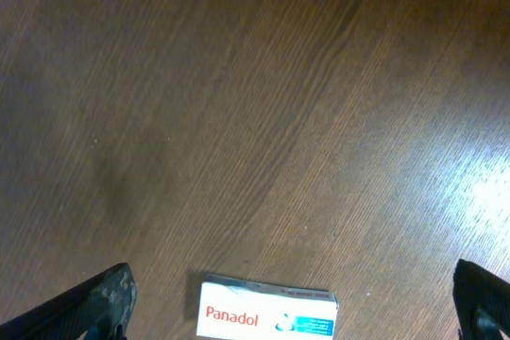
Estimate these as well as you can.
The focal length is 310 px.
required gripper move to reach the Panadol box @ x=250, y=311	2.9 cm to the left, 15.3 cm down and 11.9 cm forward
